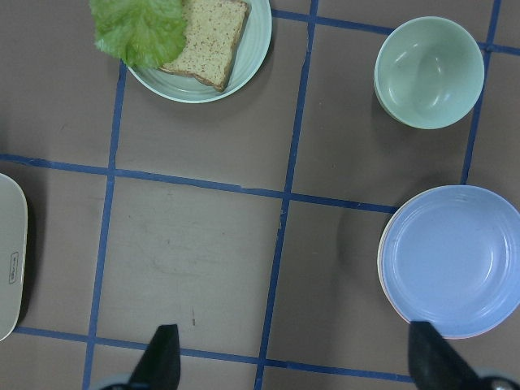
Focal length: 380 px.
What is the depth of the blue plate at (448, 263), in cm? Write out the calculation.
True size ≈ 20.5 cm
Edge pixels: (448, 185), (448, 337)
Size in pixels = 337 − 185 = 152 px
Depth = focal length × true size ÷ size in pixels = 380 × 20.5 ÷ 152 = 51.2 cm
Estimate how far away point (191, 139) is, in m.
0.516
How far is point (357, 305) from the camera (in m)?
0.535
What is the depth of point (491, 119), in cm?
52.0
